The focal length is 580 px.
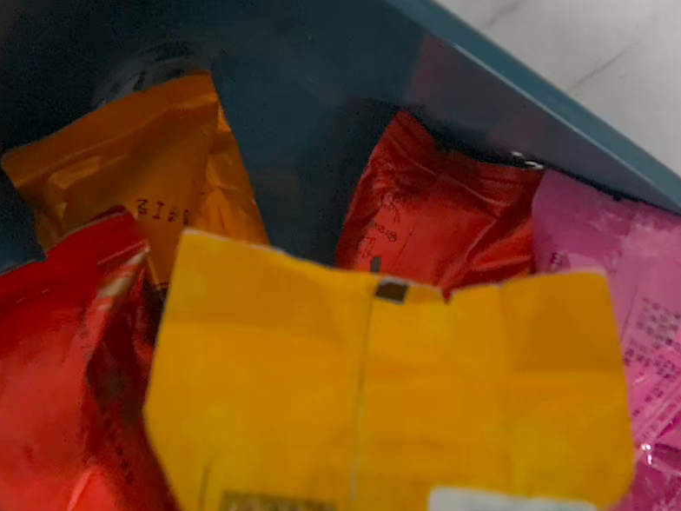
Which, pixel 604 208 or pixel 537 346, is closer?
pixel 537 346

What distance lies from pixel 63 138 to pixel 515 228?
0.373ft

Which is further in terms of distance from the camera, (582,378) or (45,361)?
(45,361)

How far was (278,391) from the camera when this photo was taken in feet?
0.24

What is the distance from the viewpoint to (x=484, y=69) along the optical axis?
0.11 m

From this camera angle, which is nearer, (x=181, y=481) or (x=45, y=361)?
(x=181, y=481)

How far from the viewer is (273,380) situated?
0.07 metres

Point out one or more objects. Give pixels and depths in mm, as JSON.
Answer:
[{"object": "yellow tea bag", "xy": [386, 406], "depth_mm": 71}]

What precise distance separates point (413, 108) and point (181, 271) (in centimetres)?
9.6

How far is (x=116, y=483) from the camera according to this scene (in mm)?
102

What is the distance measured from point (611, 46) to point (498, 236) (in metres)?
0.09

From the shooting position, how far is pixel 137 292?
0.11 meters

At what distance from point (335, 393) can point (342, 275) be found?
0.048ft

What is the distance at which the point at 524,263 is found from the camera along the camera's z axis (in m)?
0.15

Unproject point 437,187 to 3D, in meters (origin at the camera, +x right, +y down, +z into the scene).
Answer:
(0.026, -0.018, 0.157)

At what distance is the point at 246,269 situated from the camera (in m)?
0.08

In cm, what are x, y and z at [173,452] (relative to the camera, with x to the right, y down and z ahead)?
(-1.9, 2.1, 7.1)

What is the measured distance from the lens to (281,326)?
0.07 meters
